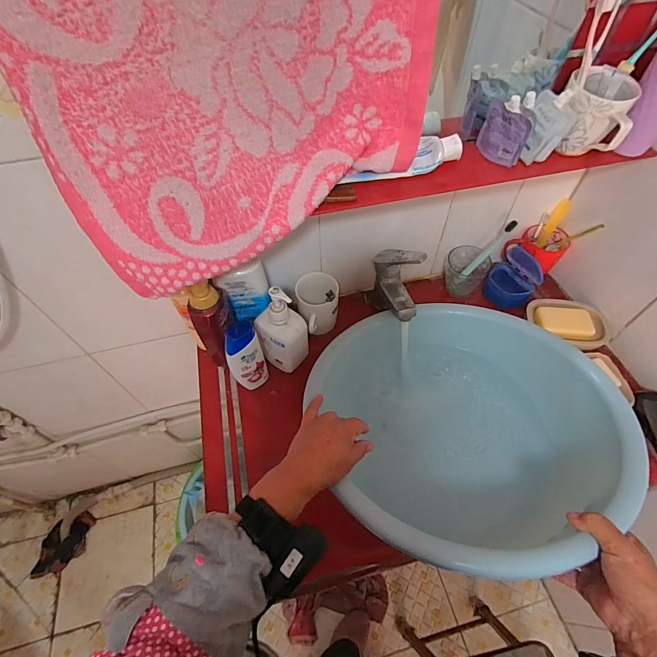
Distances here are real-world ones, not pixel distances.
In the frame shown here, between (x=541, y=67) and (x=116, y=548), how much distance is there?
1.590 metres

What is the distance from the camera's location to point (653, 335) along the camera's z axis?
2.102ft

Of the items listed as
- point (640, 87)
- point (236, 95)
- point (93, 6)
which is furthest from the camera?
point (640, 87)

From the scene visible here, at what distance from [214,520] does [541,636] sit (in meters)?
1.202

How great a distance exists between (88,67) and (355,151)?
29.6 centimetres

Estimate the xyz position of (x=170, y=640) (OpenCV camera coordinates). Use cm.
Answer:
(-13.0, 25.7, 30.0)

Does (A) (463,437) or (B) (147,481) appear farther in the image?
(B) (147,481)

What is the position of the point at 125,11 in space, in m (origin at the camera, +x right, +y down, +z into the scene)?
(-0.179, -0.281, 0.323)

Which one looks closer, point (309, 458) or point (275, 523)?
point (275, 523)

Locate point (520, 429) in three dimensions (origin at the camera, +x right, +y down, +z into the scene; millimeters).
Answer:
(315, 166, 599)

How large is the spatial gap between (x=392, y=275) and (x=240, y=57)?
41.2 cm

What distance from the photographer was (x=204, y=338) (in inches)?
23.28

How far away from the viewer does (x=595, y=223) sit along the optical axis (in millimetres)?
681

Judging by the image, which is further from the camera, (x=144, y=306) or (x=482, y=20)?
(x=482, y=20)

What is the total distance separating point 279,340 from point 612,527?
473 mm

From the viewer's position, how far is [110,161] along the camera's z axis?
0.389 metres

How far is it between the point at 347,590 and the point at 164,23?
1328 mm

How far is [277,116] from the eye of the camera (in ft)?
1.397

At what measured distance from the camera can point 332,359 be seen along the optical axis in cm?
61.1

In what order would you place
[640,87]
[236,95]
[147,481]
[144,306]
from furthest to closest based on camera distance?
[147,481] > [144,306] > [640,87] > [236,95]

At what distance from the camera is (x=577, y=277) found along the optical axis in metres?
0.748

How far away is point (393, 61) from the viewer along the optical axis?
1.403 feet

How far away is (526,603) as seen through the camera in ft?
3.573
